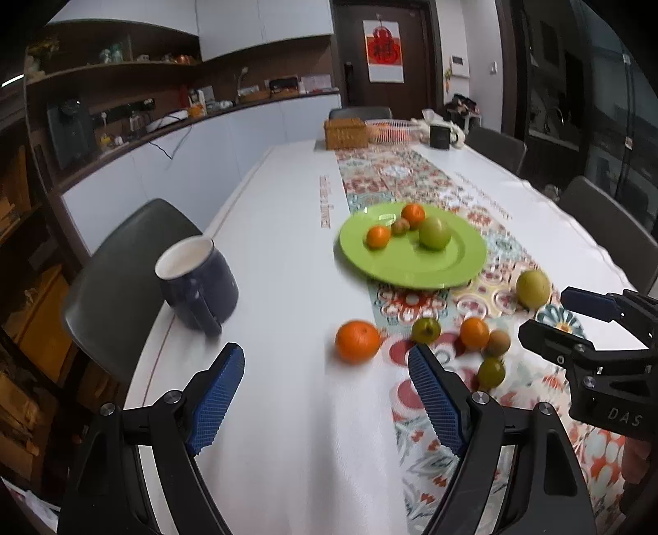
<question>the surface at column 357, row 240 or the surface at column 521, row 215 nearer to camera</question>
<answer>surface at column 357, row 240</answer>
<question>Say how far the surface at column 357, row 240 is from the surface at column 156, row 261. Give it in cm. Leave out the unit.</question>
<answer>35.2</answer>
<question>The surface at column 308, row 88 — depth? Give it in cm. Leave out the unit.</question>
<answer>164.4</answer>
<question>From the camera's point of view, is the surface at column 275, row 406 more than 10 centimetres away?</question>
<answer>Yep</answer>
